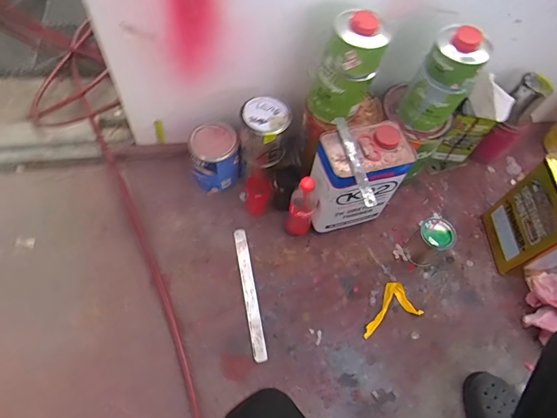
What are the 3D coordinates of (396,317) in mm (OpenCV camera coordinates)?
(255, 235, 846)

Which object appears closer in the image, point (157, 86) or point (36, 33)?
point (157, 86)

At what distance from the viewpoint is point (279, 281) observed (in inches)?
33.82

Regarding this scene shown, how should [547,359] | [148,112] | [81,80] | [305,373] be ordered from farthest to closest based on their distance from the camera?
[81,80], [148,112], [305,373], [547,359]

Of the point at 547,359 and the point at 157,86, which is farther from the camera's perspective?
the point at 157,86

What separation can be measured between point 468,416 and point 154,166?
0.882 metres

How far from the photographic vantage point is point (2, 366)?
741 mm

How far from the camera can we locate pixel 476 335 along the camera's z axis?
0.843 metres

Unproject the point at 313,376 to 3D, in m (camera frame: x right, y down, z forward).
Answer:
(0.069, 0.332, 0.778)

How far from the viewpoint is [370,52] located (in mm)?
679

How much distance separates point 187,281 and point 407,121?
59.1 cm

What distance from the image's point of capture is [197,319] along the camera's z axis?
2.628 feet

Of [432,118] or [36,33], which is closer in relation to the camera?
[432,118]

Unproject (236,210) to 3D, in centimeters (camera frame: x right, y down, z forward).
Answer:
(-10.0, 0.3, 92.9)

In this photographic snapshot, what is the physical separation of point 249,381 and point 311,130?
1.713 ft

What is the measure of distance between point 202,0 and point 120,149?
46.8cm

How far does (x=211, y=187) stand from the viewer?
0.932 metres

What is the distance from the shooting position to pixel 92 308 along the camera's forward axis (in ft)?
2.628

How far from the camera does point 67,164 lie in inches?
37.25

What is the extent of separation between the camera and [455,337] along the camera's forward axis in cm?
83.5

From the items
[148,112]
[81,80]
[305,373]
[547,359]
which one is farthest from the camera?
[81,80]

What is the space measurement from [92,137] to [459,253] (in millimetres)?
925

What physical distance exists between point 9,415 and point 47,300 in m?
0.207
